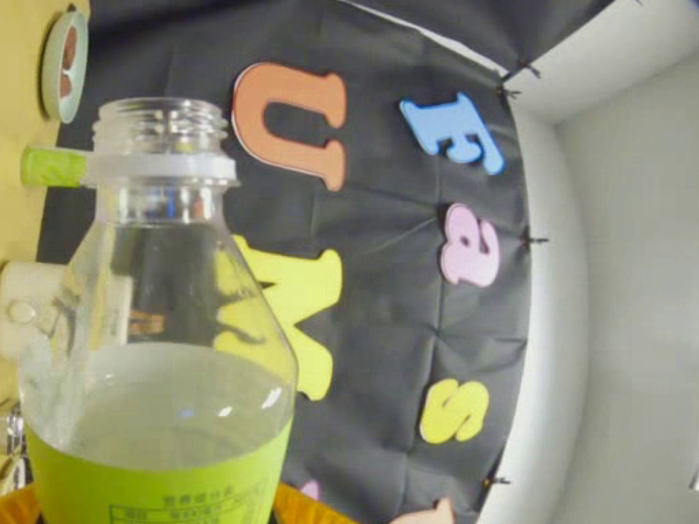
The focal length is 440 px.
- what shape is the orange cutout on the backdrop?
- The letter U
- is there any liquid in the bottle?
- Yes, it's partly filled with a pale, cloudy liquid.
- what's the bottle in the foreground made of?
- It looks like clear plastic.
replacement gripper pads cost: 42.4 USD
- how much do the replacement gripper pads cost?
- 42.4 USD
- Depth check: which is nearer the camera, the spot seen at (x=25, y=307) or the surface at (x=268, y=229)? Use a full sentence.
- Of the two, the spot seen at (x=25, y=307) and the surface at (x=268, y=229), the one nearest the camera is the spot seen at (x=25, y=307).
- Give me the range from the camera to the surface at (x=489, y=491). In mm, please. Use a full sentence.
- The surface at (x=489, y=491) has a depth from the camera of 1309mm.
